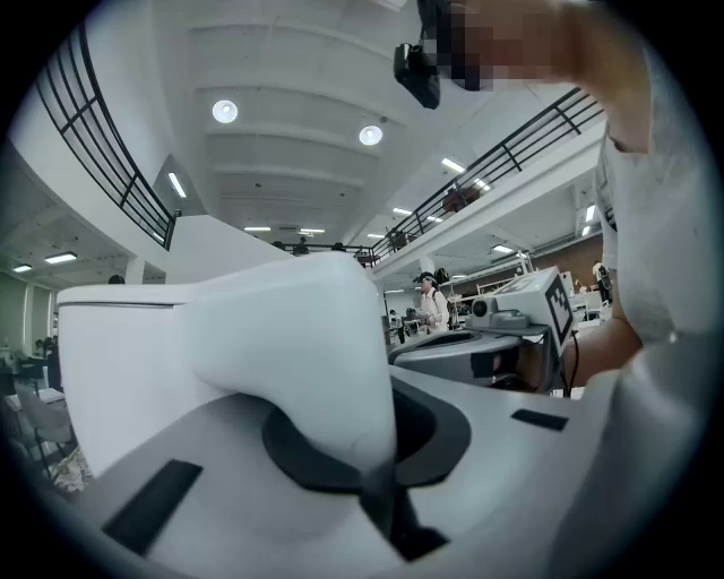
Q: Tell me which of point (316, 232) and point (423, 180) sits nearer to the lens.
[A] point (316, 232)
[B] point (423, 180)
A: B
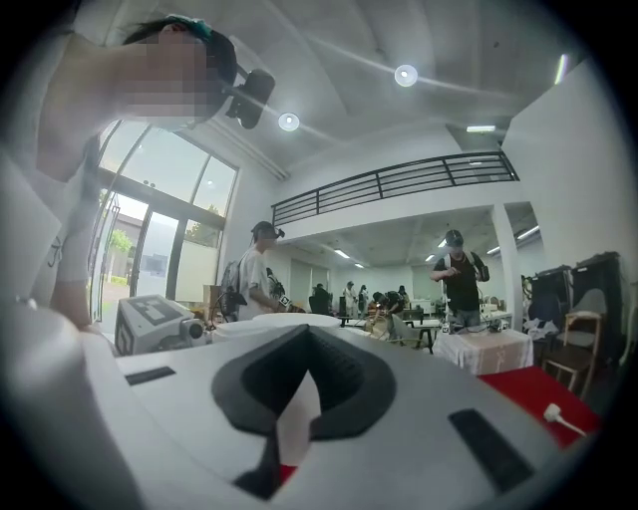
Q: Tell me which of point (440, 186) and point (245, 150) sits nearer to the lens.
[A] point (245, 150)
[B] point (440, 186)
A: B
